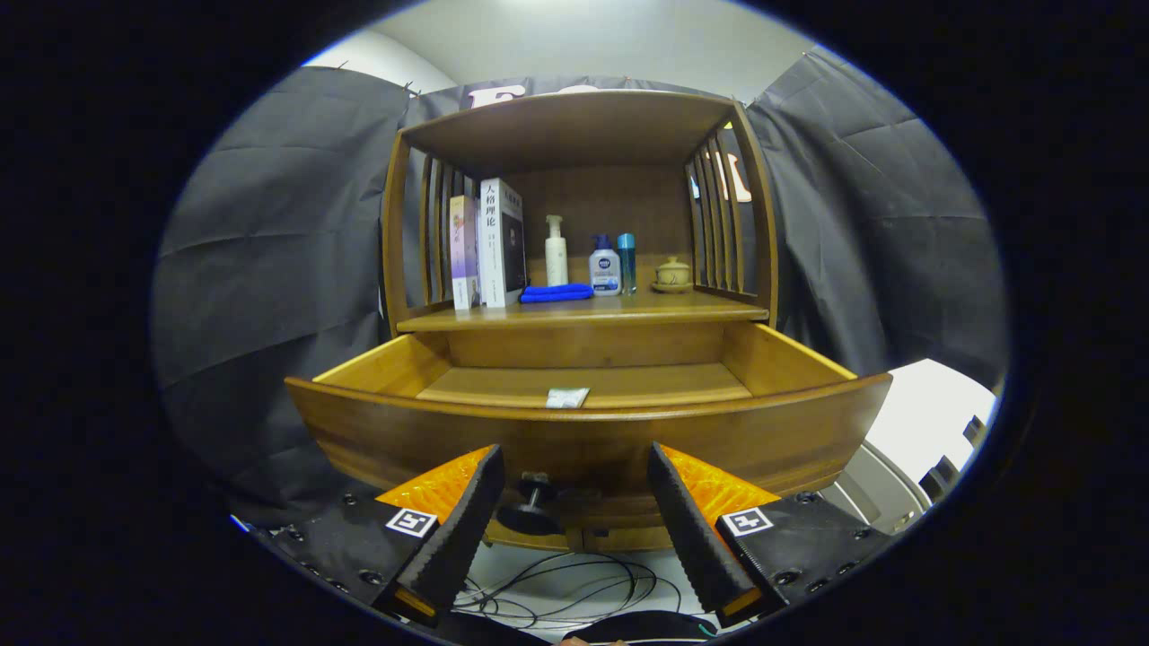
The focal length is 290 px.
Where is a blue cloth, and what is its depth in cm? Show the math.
Location: (564, 292)
Edges: (520, 295), (592, 290)
Size in pixels = sqrt((592 - 520)^2 + (295 - 290)^2) = 72 px
Real size: about 13.3 cm
Distance = focal length * real size / size in pixels = 290 * 13.3 / 72 = 53.6 cm
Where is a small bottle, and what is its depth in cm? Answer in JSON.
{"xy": [628, 236], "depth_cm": 56.4}
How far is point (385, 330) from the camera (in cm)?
81.9
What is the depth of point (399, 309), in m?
0.387
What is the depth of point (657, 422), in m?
0.143
